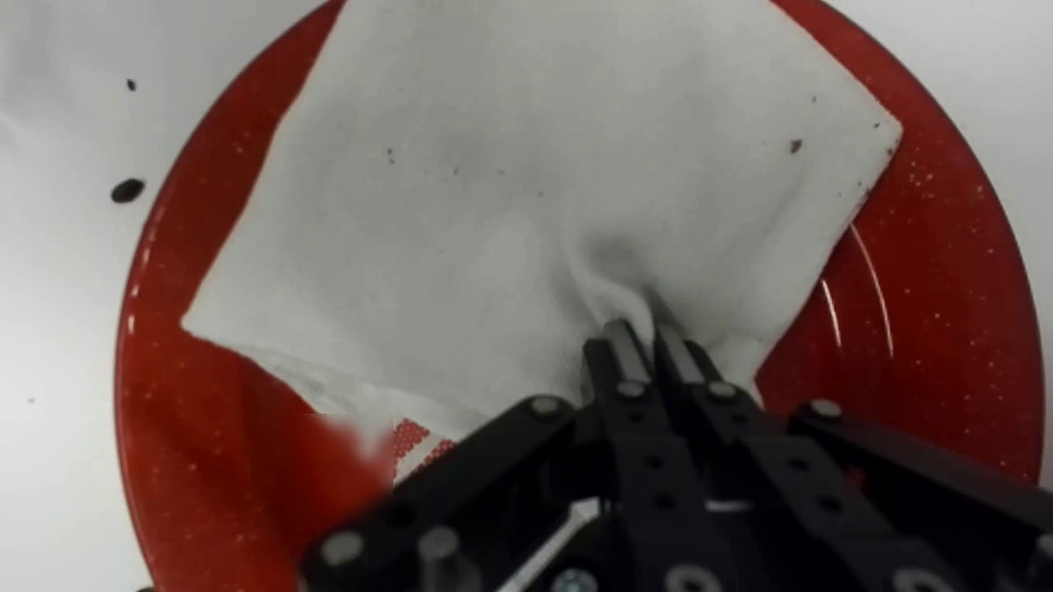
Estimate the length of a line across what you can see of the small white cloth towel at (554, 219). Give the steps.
True size ≈ 17.4 cm
Endpoints: (240, 219), (851, 219)
Apparent size = 851 - 240 = 611 px
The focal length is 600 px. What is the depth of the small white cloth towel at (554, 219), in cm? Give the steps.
Depth = focal length × true size / apparent size = 600 × 17.4 / 611 = 17.1 cm
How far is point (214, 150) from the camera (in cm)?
17.3
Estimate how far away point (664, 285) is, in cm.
17.1
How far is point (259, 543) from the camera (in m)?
0.177
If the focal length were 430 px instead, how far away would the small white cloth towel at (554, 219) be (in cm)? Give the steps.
Depth = focal length × true size / apparent size = 430 × 17.4 / 611 = 12.2 cm
